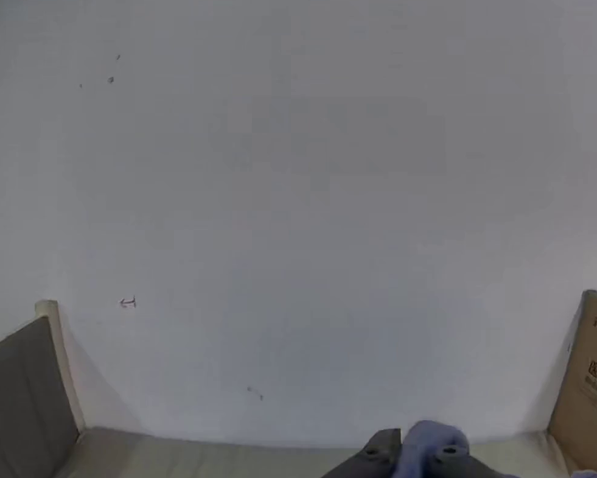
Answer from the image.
Distance from camera to point (113, 328): does it exceed 2100 mm?
1. Yes
2. No
2. No

Where along the depth axis is point (518, 104), counting from the camera?
1. 1505 mm
2. 706 mm
3. 331 mm
4. 155 mm
2. 706 mm

Which of point (439, 87) and point (146, 316) is the camera farther from?
1. point (146, 316)
2. point (439, 87)
1. point (146, 316)

Which is nearer to us in this shot, point (373, 456) or point (593, 182)?
1. point (373, 456)
2. point (593, 182)
1. point (373, 456)

does point (282, 81) exceed 1800 mm in distance from the camera
1. No
2. Yes
1. No

